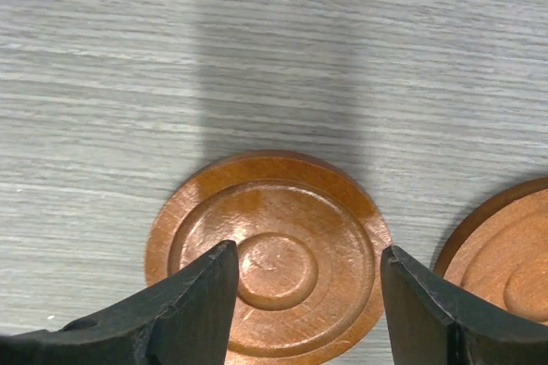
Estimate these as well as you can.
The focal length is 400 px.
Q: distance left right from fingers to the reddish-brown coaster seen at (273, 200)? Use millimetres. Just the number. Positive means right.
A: -15
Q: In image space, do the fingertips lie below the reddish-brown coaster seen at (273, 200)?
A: yes
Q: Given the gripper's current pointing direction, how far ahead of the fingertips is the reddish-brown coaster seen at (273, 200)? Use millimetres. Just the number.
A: 25
